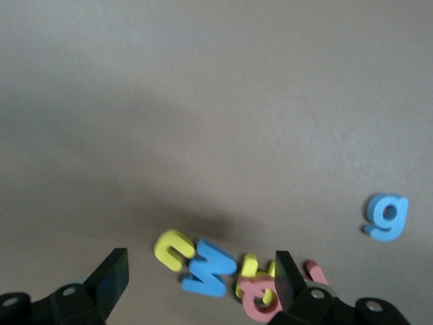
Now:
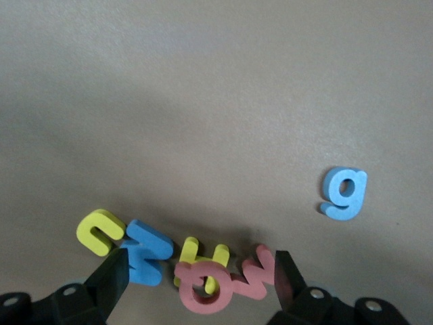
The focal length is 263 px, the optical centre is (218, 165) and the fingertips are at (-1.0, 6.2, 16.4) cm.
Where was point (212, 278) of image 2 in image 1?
[270, 290]
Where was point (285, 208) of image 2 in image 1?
[332, 228]
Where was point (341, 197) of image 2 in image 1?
[384, 221]
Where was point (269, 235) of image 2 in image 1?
[318, 253]
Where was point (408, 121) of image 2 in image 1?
out of view
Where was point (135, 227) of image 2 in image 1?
[204, 246]
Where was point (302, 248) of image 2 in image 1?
[347, 265]
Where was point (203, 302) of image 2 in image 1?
[263, 311]
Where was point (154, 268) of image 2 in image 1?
[220, 281]
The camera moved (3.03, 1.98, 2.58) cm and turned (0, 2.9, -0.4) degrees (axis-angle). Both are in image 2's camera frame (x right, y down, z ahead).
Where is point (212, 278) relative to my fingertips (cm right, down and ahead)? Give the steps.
Match in image 1: (270, 290)
Lens distortion: small
With the camera's turn undone = (270, 290) rotated by (0, -2.9, 0.4) degrees = (255, 289)
Parallax in x = 255 − 212 = 43 px
Pixels from centre = 255 − 218 = 37 px
Depth = (focal length × move right − pixels from centre × move ahead) / parallax = (263 × 3.03 − 37 × 2.58) / 43 = (796.89 − 95.46) / 43 = 701.43 / 43 = 16.3 cm
Right of the camera = (x − centre x) × depth / focal length = (212 − 218) × 16.3 / 263 = -0.4 cm
Down from the camera = (y − centre y) × depth / focal length = (278 − 165) × 16.3 / 263 = 7.0 cm
Offset = (right, down, depth) − fingertips = (-0.4, 7.0, 16.3) − (-1.0, 6.2, 16.4) = (0.6, 0.8, -0.1) cm
Between the fingers? yes
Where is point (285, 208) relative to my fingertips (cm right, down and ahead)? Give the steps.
Match in image 1: (332, 228)
Lens distortion: small
With the camera's turn undone = (332, 228) rotated by (0, -2.9, 0.4) degrees = (316, 227)
Parallax in x = 316 − 285 = 31 px
Pixels from centre = 316 − 218 = 98 px
Depth = (focal length × move right − pixels from centre × move ahead) / parallax = (263 × 3.03 − 98 × 2.58) / 31 = (796.89 − 252.84) / 31 = 544.05 / 31 = 17.5 cm
Right of the camera = (x − centre x) × depth / focal length = (285 − 218) × 17.5 / 263 = 4.5 cm
Down from the camera = (y − centre y) × depth / focal length = (208 − 165) × 17.5 / 263 = 2.9 cm
Offset = (right, down, depth) − fingertips = (4.5, 2.9, 17.5) − (-1.0, 6.2, 16.4) = (5.5, -3.3, 1.1) cm
Between the fingers? no
